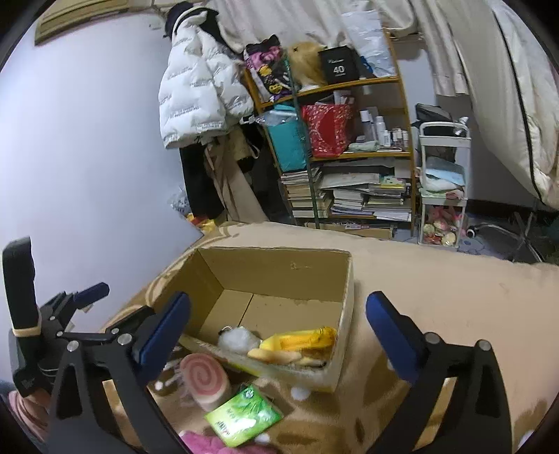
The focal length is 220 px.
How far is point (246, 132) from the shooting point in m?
1.116

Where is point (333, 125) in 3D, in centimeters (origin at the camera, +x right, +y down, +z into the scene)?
(23.8, -46.3, 83.5)

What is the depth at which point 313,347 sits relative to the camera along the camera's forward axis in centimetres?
18.7

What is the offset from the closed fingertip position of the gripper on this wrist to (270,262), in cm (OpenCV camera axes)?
(-1.3, 0.7, 17.1)

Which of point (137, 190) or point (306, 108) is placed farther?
point (137, 190)

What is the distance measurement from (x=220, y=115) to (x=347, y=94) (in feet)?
1.857

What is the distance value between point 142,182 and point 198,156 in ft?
1.294

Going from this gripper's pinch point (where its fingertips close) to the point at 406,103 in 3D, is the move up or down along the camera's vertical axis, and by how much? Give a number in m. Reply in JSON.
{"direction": "up", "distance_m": 0.524}

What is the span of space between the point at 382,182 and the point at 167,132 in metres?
0.985

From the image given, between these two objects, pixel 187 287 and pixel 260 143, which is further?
pixel 260 143

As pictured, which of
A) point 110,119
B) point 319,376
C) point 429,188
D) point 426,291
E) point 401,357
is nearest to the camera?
point 401,357

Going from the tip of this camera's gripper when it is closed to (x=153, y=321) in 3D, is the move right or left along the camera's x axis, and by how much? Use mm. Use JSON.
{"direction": "left", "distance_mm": 55}

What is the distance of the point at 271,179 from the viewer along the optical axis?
1228 millimetres

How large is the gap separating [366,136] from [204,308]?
3.126 feet

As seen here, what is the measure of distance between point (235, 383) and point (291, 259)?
0.197m

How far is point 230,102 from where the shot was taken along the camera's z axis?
0.839m

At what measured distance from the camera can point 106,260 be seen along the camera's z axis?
93.9 centimetres

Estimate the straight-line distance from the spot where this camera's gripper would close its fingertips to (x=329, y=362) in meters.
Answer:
0.080

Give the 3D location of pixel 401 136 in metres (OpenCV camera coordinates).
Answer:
(0.545, -0.424, 0.777)

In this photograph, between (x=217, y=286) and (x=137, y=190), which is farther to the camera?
(x=137, y=190)

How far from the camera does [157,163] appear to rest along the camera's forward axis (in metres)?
1.109

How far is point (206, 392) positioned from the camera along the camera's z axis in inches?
7.55

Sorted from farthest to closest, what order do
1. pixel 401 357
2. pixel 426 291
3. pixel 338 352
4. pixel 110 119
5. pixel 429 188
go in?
1. pixel 110 119
2. pixel 429 188
3. pixel 426 291
4. pixel 338 352
5. pixel 401 357

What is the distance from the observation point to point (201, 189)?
1098 millimetres

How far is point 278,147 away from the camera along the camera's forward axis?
97.8 cm

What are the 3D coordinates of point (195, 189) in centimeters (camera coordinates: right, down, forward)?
(-44.6, -23.1, 109.0)

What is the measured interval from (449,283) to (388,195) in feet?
2.440
